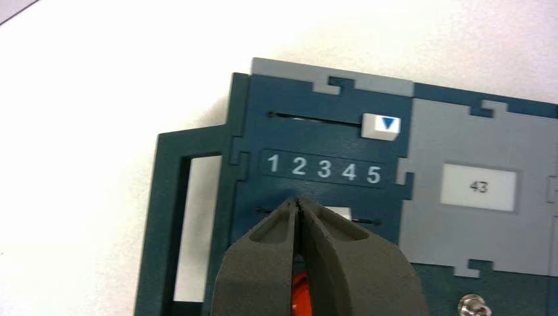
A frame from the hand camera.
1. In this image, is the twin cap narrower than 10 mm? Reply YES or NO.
NO
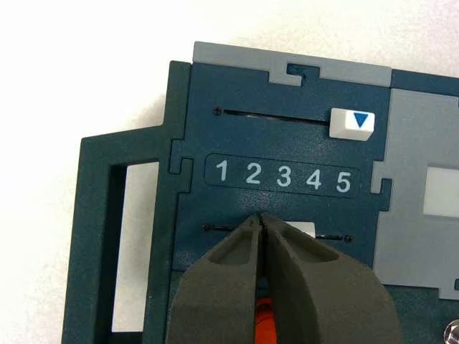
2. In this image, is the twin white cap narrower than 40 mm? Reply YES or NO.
YES
